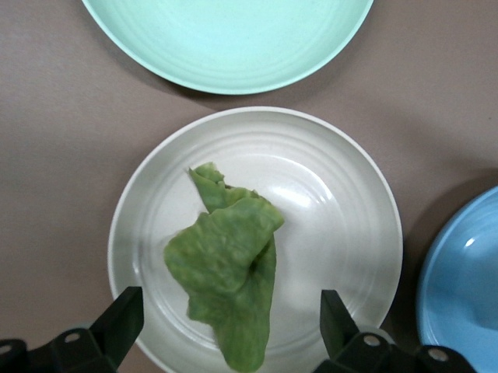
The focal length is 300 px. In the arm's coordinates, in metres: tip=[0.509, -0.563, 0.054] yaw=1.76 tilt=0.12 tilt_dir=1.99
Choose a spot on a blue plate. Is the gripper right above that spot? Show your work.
Blue plate: pixel (457, 302)
Spot straight below the gripper: (230, 285)
Offset right in the picture ≈ 0.184 m
Offset up in the picture ≈ -0.037 m
Picture right, in the arm's axes = (cos(yaw), sin(yaw)) = (cos(1.76), sin(1.76)) = (-0.188, 0.982)
Picture up, in the arm's axes = (-sin(yaw), cos(yaw)) = (-0.982, -0.188)
Move = offset right * picture right + offset up * picture up = 0.184 * (-0.188, 0.982) + (-0.037) * (-0.982, -0.188) = (0.002, 0.188) m
New position = tip + move = (0.509, -0.563) + (0.002, 0.188) = (0.511, -0.375) m
Length of the move = sqrt(0.002^2 + 0.188^2) = 0.188 m
Lined up (within 0.02 m)? 0.188 >= 0.02, so no
